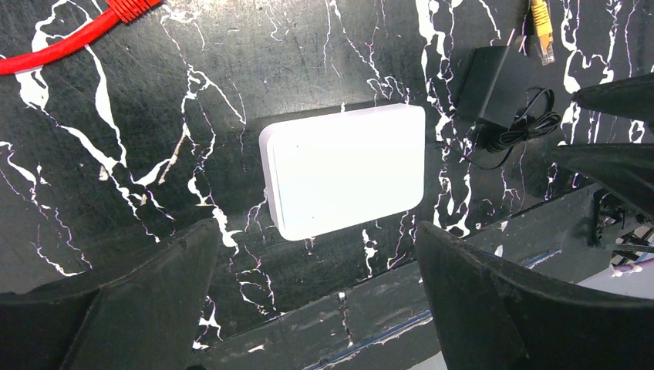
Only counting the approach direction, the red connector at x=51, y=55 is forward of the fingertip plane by six centimetres.
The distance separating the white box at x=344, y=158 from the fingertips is six centimetres.
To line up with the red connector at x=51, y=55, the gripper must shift left.
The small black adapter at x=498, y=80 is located seventeen centimetres from the end effector's fingertips.
